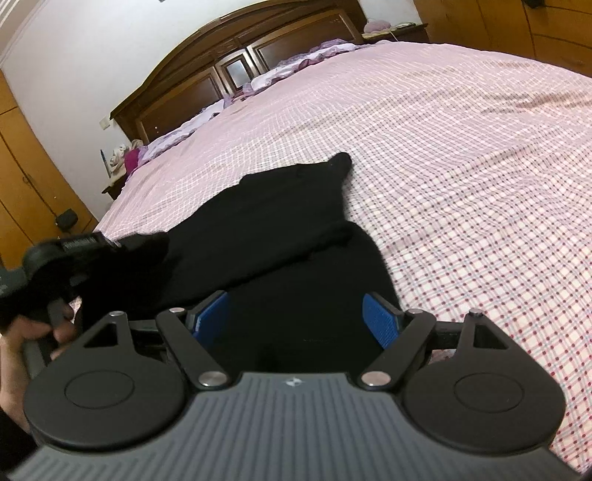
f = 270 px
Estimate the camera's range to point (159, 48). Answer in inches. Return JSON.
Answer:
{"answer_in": 64.1}
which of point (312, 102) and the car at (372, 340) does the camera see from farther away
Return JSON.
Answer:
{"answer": null}
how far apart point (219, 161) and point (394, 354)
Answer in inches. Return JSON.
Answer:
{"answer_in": 21.4}
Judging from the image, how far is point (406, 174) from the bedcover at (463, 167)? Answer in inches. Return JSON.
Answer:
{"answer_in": 2.4}
